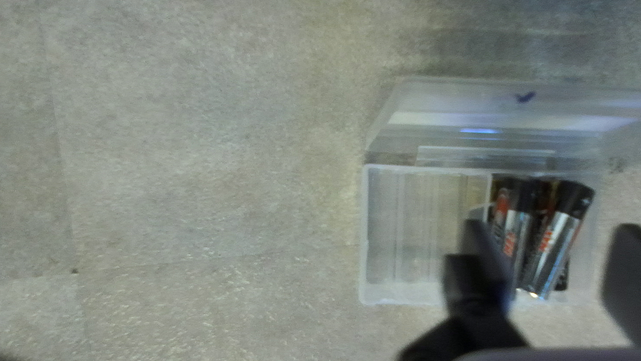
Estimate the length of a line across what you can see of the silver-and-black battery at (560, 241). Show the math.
Real span ≈ 1.3 cm
Edge pixels: (541, 234), (571, 245)
Span in pixels = √((571 - 541)² + (245 - 234)²) = 32 px
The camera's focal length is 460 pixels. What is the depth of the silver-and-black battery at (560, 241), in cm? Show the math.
Depth = focal length · real span / span in pixels = 460 · 1.3 / 32 = 18.7 cm
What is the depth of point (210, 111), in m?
0.19
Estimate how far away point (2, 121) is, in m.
0.18
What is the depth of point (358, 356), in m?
0.21
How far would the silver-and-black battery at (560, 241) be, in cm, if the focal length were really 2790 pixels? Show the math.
Depth = focal length · real span / span in pixels = 2790 · 1.3 / 32 = 113.3 cm
